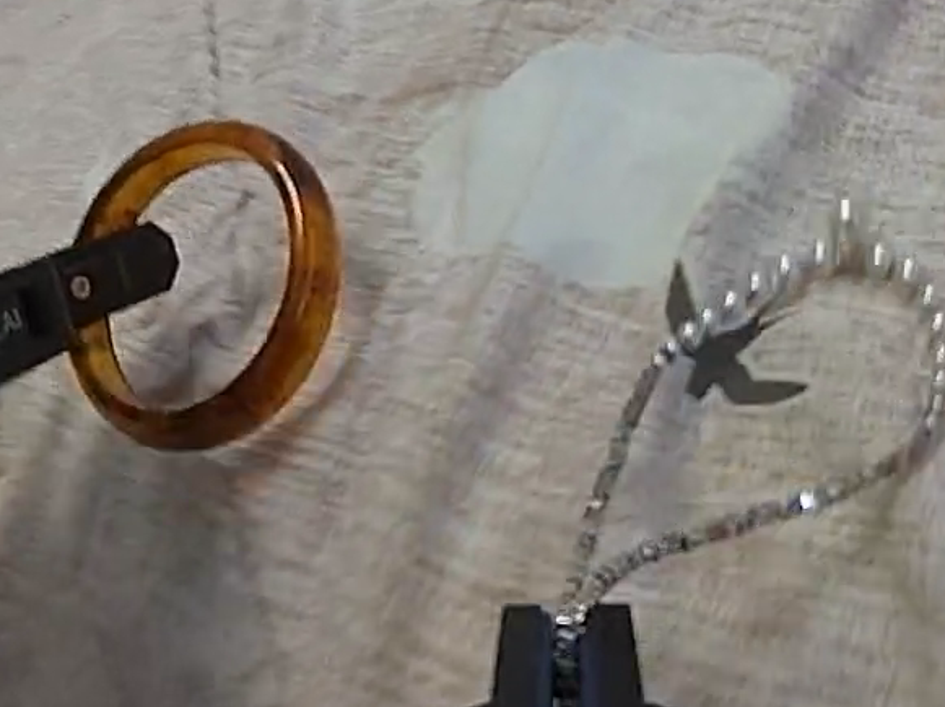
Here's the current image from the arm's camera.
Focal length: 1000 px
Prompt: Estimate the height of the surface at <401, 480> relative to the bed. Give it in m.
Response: Its height is 0.000 m.

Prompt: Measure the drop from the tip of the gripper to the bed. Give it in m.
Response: The tips are 0.029 m up.

